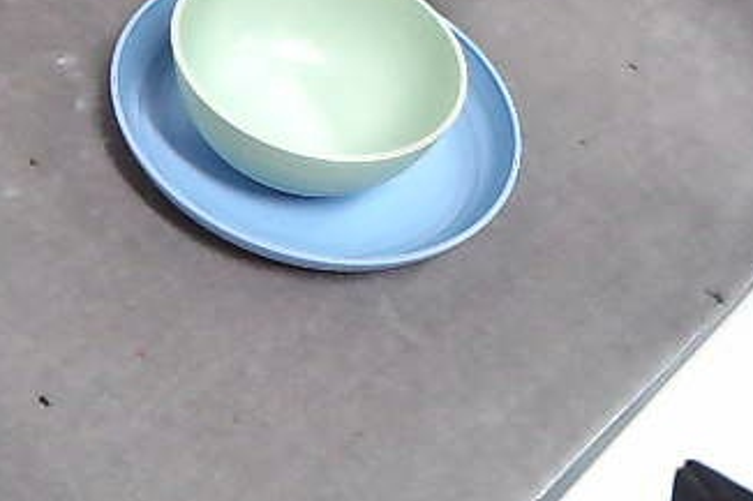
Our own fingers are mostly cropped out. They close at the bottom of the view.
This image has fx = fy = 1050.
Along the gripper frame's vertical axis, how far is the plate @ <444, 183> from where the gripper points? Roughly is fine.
0.08 meters down
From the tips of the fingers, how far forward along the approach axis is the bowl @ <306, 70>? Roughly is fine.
roughly 0.43 meters
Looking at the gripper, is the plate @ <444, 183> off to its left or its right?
right
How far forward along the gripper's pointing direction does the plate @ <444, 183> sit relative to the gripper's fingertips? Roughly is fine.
roughly 0.38 meters
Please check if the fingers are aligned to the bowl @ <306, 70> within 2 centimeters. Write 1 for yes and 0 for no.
0
